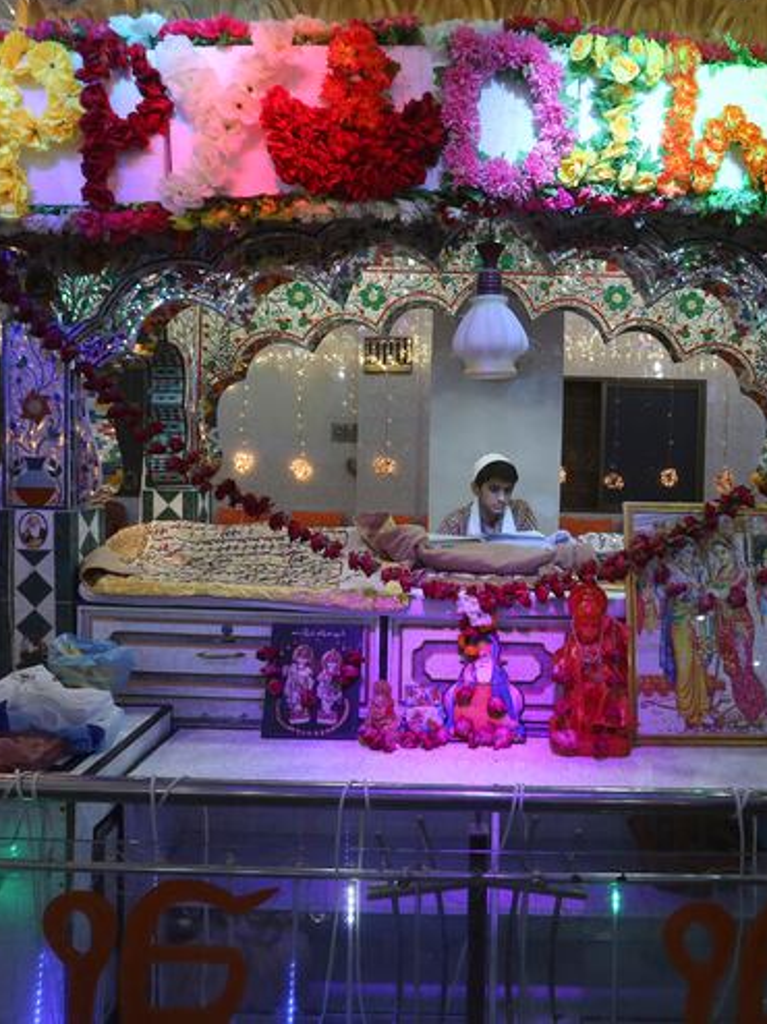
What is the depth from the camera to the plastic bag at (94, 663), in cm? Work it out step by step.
Edges: (46, 654), (131, 670)
True size across the line of sight: about 35.0 cm
Apparent size = sqrt((131 - 46)^2 + (670 - 654)^2) = 86 px
Focal length: about 860 px
Distance from the camera = focal length * true size / apparent size = 860 * 35.0 / 86 = 350.0 cm
